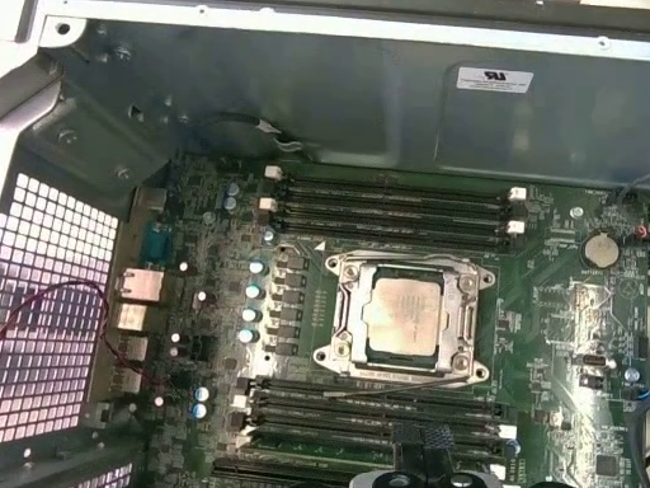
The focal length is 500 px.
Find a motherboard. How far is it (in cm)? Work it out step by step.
Location: (345, 303)
Endpoints: (148, 350), (643, 366)
Span in the image = sqrt((643 - 148)^2 + (366 - 350)^2) = 495 px
True span ≈ 29.4 cm
Distance from the camera = focal length * true span / span in the image = 500 * 29.4 / 495 = 29.7 cm
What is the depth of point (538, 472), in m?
0.285
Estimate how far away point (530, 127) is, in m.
0.249
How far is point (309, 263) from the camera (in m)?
0.313
